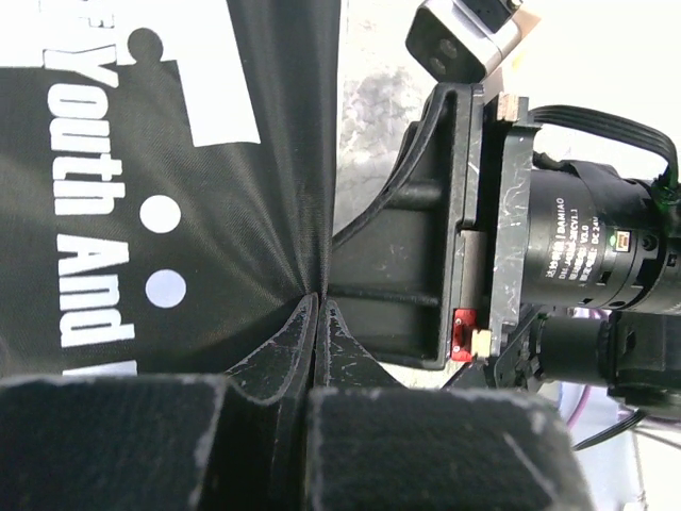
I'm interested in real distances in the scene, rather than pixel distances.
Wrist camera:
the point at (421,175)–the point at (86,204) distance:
12cm
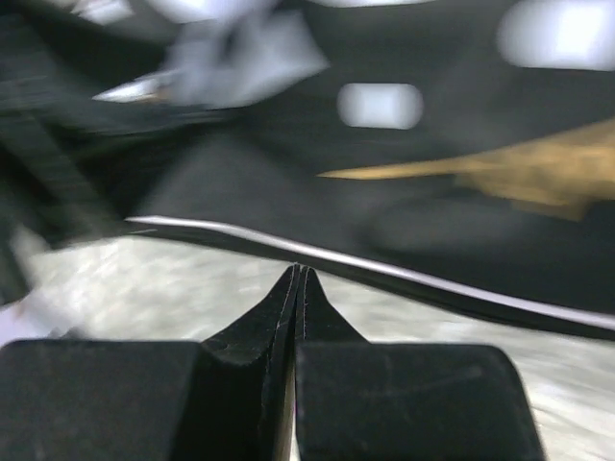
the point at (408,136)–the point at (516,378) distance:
14cm
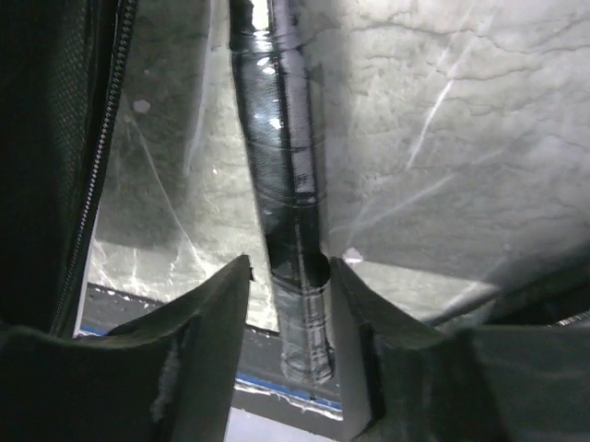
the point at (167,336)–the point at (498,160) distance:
11cm
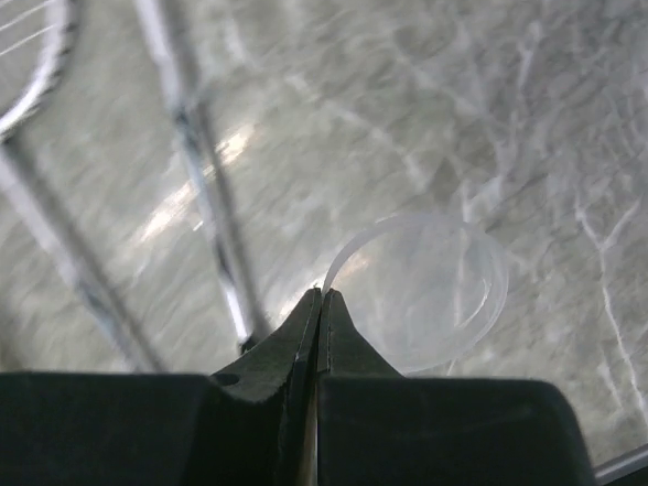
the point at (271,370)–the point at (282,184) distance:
15cm
